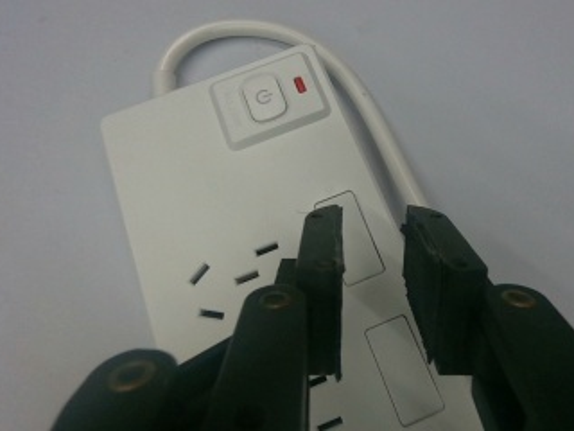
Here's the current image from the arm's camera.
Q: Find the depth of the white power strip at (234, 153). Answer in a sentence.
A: The white power strip at (234, 153) has a depth from the camera of 138 mm.
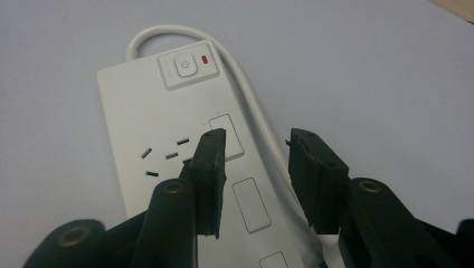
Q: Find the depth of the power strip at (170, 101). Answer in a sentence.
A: The power strip at (170, 101) has a depth from the camera of 163 mm.
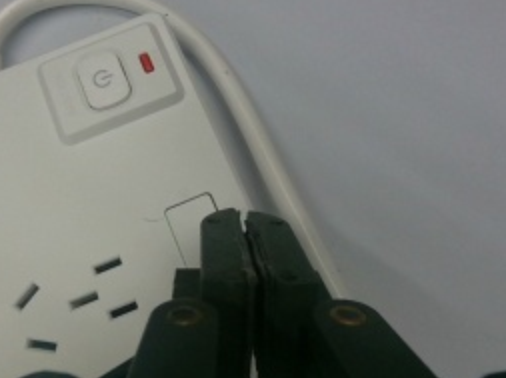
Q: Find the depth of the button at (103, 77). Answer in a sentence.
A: The button at (103, 77) has a depth from the camera of 128 mm.
